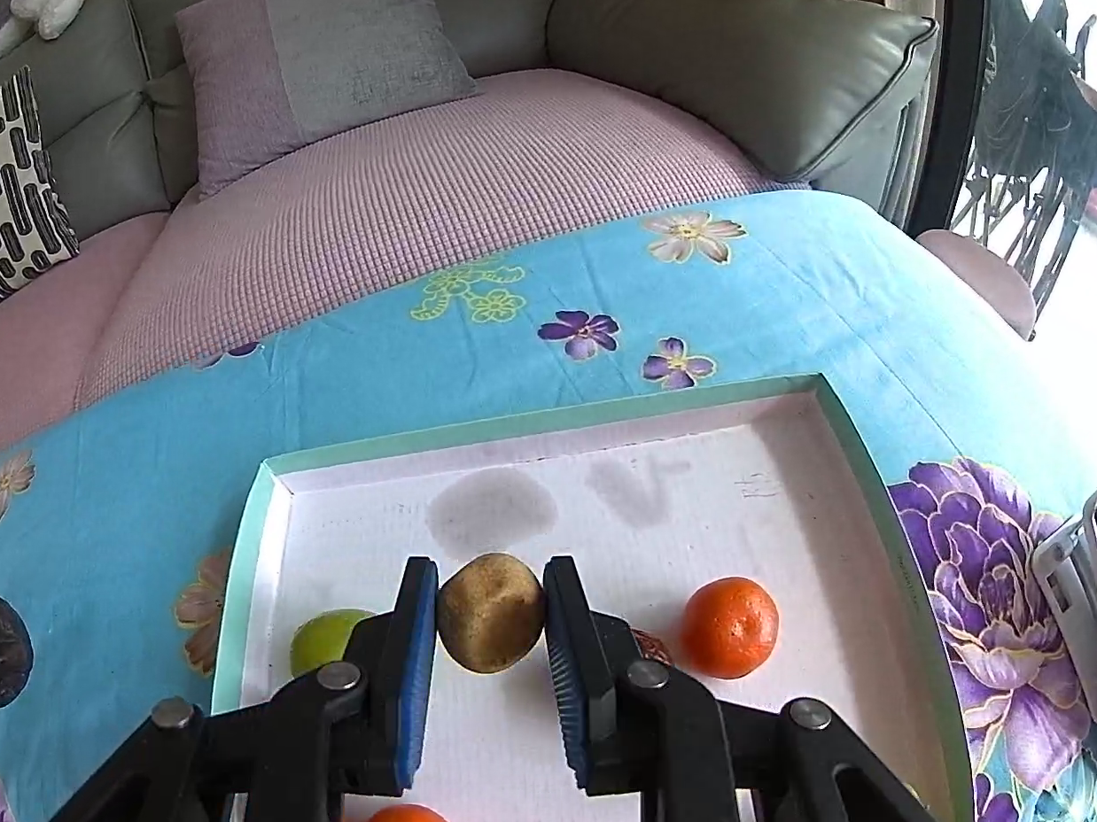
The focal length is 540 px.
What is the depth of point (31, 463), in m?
0.356
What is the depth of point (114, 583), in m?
0.273
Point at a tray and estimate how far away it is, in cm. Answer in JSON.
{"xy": [665, 494], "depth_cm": 24.7}
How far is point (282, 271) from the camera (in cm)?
45.0
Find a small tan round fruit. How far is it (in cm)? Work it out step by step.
Pixel: (494, 601)
Edges: (448, 653), (534, 574)
Apparent span = sqrt((534 - 448)^2 + (653 - 574)^2) = 117 px
True span: about 2.6 cm
Distance from the camera = focal length * true span / apparent span = 540 * 2.6 / 117 = 12.0 cm
